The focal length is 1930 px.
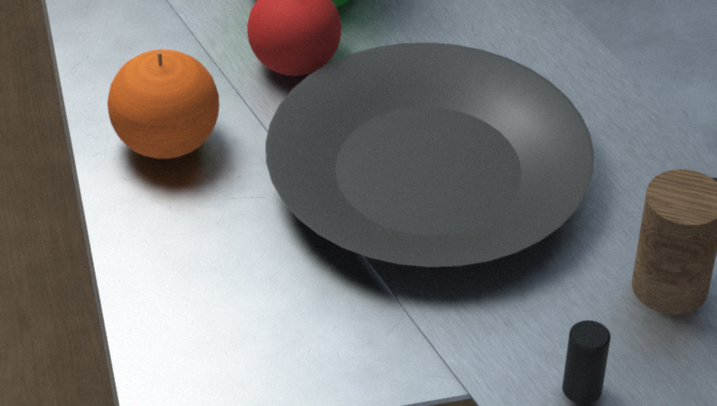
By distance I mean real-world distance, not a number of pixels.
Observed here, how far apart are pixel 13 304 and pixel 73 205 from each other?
0.593ft

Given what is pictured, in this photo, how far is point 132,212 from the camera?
4.131 ft

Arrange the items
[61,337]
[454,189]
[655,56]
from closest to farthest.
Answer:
[454,189], [655,56], [61,337]

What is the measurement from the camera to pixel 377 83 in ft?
4.37

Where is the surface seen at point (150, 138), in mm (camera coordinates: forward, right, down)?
(1256, -135, -42)

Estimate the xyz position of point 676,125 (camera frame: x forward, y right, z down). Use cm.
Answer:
(132.3, 21.8, -5.3)

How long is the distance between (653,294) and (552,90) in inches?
7.33

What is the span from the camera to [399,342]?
118.1cm

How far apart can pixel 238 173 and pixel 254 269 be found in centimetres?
8.9

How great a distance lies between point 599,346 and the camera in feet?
3.65

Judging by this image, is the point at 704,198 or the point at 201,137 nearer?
the point at 704,198

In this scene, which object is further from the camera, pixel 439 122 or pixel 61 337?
pixel 61 337

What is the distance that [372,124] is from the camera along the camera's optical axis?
1313mm

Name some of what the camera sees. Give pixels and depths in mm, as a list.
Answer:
- cylinder (676, 242): 1154 mm

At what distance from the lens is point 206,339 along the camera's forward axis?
1181 mm

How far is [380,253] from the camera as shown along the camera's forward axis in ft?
3.95

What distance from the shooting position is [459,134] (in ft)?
4.29

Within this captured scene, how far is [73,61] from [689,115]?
1.421 ft
